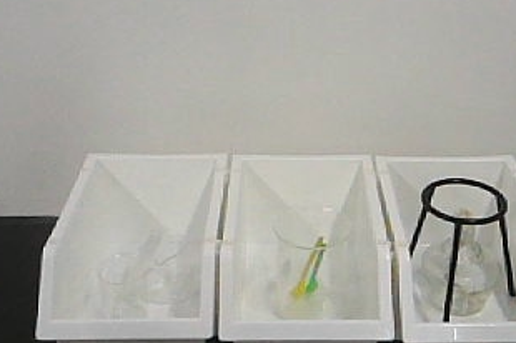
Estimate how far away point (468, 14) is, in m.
0.90
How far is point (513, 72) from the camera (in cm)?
92.6
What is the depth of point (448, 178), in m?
0.90
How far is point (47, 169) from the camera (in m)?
0.97
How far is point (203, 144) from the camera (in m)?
0.96
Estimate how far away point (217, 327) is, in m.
0.72
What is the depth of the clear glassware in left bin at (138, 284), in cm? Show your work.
Endpoints: (97, 284), (178, 284)
Physical size ≈ 8.4 cm
Size in pixels = 178 - 97 = 81 px
Focal length ≈ 820 px
Distance from the camera = focal length · physical size / size in pixels = 820 · 8.4 / 81 = 85.0 cm
